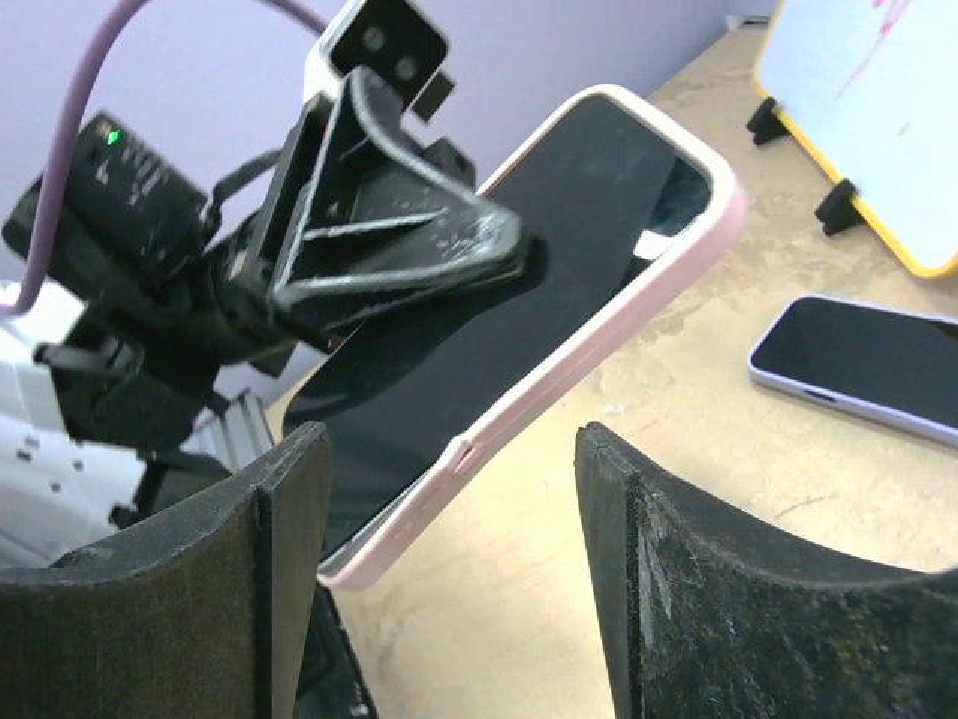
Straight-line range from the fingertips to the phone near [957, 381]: 337 millimeters.
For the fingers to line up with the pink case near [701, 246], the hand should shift 52 millimeters to the right.
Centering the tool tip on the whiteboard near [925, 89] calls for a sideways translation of 288 millimeters to the right.
